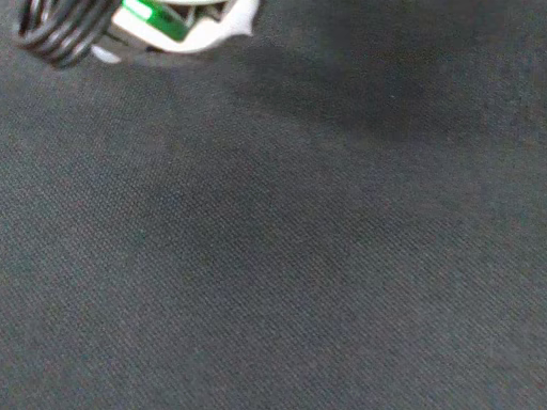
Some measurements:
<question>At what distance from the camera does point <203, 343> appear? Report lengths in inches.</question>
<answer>Around 4.8 inches</answer>
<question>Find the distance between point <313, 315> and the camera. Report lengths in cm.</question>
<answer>Around 12.2 centimeters</answer>
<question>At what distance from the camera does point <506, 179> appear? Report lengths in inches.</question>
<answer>Around 5.3 inches</answer>
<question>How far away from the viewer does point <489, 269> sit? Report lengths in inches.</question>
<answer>Around 4.9 inches</answer>
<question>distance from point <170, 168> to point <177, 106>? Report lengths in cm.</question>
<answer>Around 1.7 centimeters</answer>
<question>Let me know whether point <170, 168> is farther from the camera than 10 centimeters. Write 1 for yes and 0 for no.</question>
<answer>1</answer>
